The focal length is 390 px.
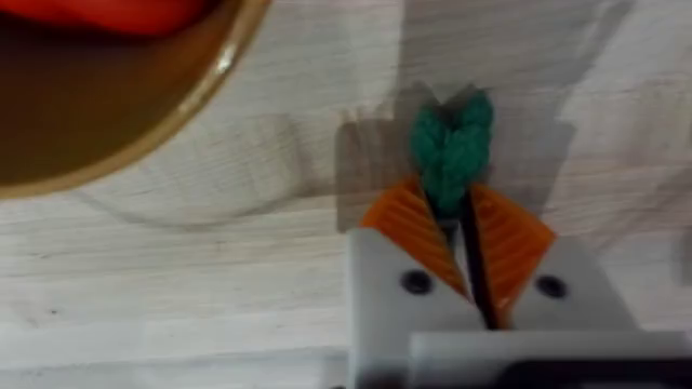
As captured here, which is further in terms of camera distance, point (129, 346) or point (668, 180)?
point (129, 346)

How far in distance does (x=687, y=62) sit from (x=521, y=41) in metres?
0.068

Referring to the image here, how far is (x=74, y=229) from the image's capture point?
0.195 meters

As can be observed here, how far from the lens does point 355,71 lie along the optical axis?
15.9cm

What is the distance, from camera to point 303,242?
0.200 m

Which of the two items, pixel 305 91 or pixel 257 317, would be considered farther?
pixel 257 317

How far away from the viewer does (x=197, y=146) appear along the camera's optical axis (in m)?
0.174

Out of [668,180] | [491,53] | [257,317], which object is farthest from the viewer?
[257,317]

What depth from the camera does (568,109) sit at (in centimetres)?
16.7

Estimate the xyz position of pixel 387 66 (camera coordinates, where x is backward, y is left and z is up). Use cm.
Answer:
(-15.8, -1.8, 5.3)

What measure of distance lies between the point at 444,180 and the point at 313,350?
137 mm

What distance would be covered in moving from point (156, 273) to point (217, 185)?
67mm

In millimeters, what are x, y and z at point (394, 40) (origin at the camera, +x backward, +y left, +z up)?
(-153, -20, 62)

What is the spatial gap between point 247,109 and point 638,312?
0.795 ft

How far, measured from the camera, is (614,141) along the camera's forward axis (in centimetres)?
17.4

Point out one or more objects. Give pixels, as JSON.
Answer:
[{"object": "bucket", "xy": [190, 103]}]

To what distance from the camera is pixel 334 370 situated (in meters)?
0.249

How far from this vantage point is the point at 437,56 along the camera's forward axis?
0.513ft
